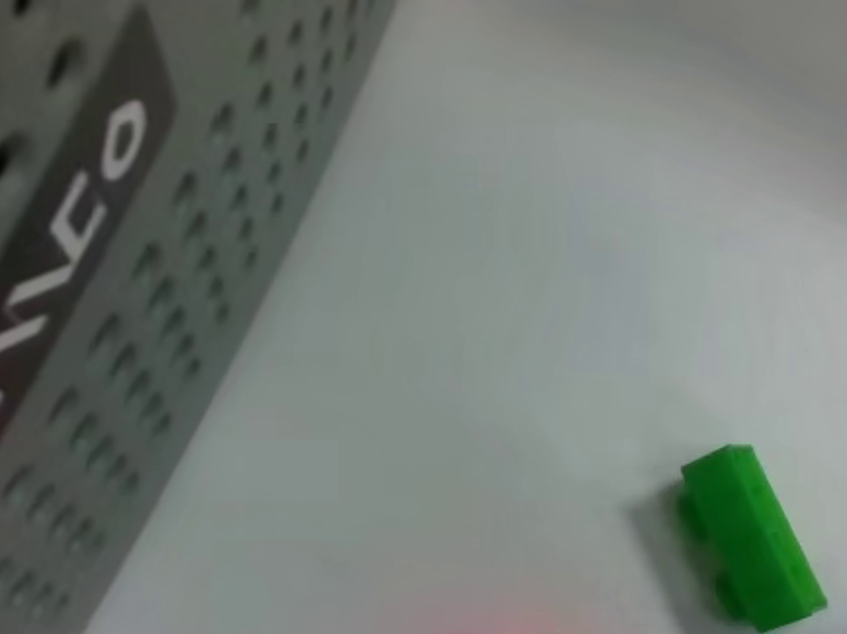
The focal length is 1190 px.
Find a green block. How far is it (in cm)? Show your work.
Position in the image: (730, 509)
Endpoints: (704, 456), (785, 626)
Span in the image = √((785 − 704)² + (626 − 456)²) = 188 px
True span ≈ 3.1 cm
Distance = focal length × true span ÷ span in the image = 1190 × 3.1 ÷ 188 = 19.6 cm
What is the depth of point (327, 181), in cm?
23.4
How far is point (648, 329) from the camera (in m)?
0.23
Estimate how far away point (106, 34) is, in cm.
10.9
